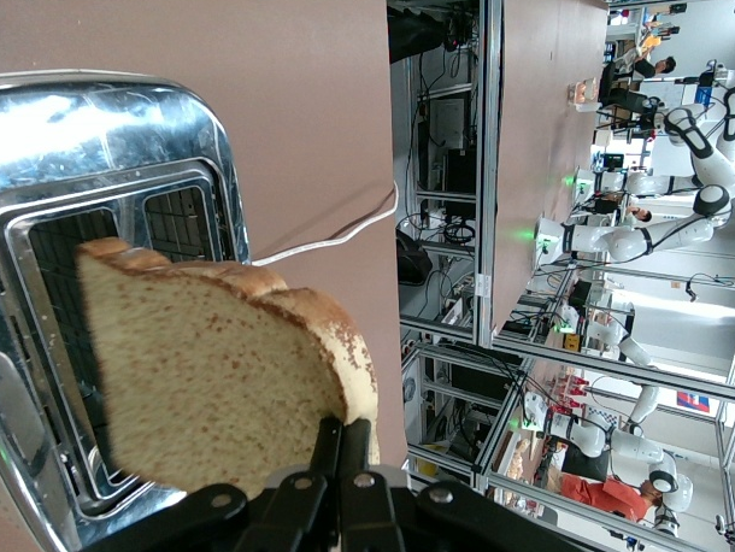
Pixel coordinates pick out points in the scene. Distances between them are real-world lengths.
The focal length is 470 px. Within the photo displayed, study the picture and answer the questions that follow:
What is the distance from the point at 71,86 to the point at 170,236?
0.310 ft

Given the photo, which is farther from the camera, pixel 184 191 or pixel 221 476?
pixel 184 191

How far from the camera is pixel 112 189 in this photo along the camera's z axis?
21.4 centimetres

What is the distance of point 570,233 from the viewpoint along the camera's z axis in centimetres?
194.2

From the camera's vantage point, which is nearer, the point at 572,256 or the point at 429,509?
the point at 429,509

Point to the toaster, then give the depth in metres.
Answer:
(95,175), 0.207 metres

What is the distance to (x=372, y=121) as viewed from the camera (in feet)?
2.374

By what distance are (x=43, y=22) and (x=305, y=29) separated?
300 mm

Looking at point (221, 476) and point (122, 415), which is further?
point (122, 415)

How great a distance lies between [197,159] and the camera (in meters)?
0.250

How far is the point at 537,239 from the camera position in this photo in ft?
6.352

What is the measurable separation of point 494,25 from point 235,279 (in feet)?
4.136

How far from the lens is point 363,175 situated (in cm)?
72.5

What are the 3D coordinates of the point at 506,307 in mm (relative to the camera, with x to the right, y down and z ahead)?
(507, 116, 1689)

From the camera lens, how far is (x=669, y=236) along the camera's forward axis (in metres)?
1.885

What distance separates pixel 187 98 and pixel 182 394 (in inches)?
5.84

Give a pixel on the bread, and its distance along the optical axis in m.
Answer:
(216,380), 0.181 m

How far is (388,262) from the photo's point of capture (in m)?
0.842

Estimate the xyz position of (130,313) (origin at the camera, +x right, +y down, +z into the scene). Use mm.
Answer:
(-98, 16, 195)
